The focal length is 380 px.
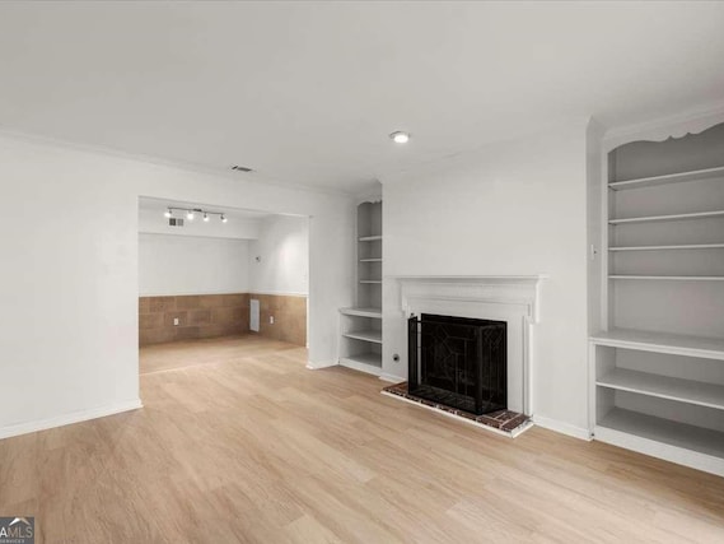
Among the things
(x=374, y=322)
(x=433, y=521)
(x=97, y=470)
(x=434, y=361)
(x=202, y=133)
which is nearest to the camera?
(x=433, y=521)

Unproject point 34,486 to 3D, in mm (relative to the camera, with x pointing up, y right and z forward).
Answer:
(-1276, -1954, 2283)

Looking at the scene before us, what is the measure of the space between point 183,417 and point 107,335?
1020 mm

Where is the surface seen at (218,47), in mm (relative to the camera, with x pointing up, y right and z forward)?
(1114, -715, 1904)

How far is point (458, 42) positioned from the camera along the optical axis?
6.18 ft

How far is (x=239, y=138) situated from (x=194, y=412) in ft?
8.04

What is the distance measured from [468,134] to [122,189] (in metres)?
3.12

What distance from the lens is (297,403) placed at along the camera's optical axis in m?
3.72

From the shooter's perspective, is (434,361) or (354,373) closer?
(434,361)

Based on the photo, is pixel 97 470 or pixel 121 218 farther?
pixel 121 218

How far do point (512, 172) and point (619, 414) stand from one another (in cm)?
216

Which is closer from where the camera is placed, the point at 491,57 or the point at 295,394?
the point at 491,57

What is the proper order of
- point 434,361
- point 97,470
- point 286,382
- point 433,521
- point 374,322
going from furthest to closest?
point 374,322 > point 286,382 > point 434,361 > point 97,470 > point 433,521

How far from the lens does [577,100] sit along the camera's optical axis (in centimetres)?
252

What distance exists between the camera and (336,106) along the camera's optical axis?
8.45ft

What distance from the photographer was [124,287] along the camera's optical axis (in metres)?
3.55

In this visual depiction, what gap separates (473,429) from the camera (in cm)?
306

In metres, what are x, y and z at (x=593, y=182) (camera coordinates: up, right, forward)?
(0.70, 1.81, 3.02)

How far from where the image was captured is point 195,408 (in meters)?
3.58

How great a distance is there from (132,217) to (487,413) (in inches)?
144

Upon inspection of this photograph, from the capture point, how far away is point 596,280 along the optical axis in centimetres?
306

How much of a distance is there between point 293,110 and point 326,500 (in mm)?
2444

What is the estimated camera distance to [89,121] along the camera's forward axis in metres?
2.77
